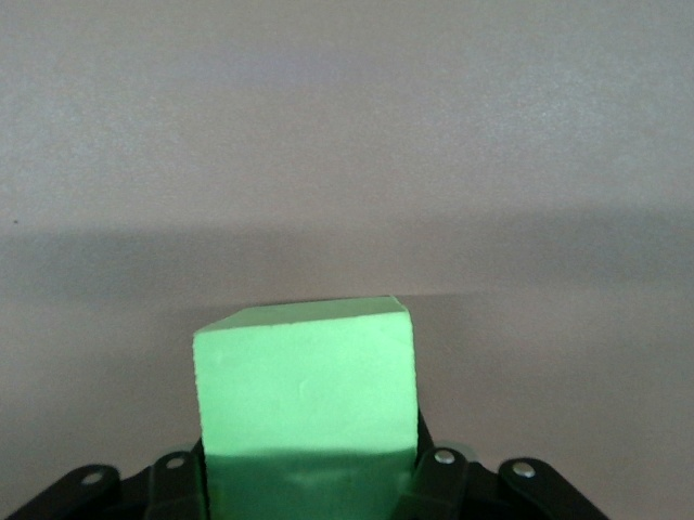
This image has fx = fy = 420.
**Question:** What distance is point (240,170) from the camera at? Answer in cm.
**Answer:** I'd estimate 16.4 centimeters.

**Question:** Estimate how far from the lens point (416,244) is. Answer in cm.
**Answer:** Depth: 16.8 centimeters.

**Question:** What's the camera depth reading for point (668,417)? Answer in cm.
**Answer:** That's 18.1 centimeters.

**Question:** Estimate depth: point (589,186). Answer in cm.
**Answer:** Roughly 16.3 centimeters from the viewpoint.

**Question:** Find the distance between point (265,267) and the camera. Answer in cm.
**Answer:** About 17.1 centimeters from the camera.

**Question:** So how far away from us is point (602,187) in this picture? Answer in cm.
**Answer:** The depth is 16.3 centimeters.

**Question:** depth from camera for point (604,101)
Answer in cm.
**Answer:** It's 15.7 centimeters away.

